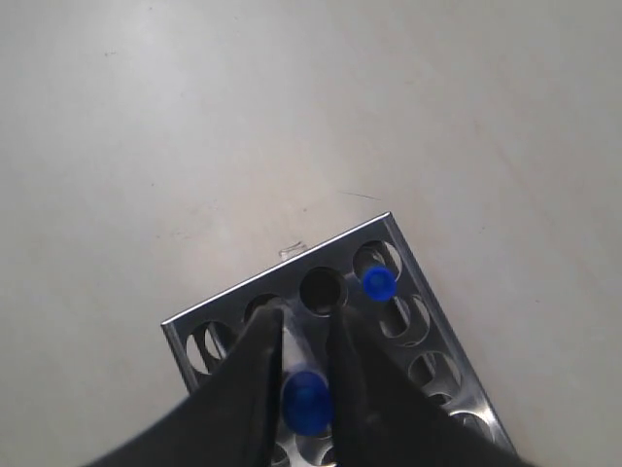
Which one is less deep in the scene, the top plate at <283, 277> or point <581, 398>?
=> the top plate at <283, 277>
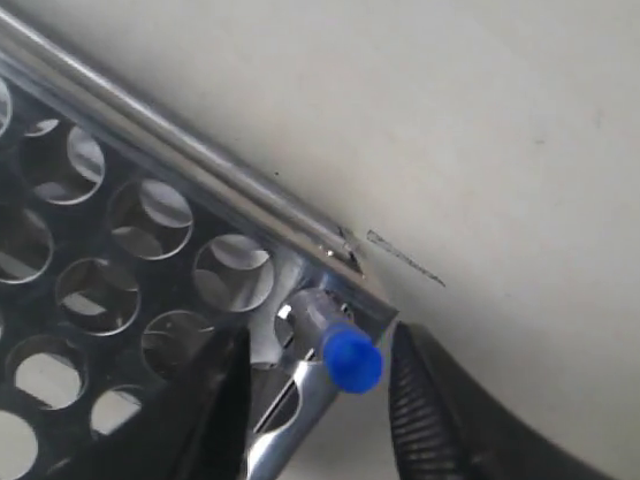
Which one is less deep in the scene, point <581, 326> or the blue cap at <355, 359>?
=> the blue cap at <355, 359>
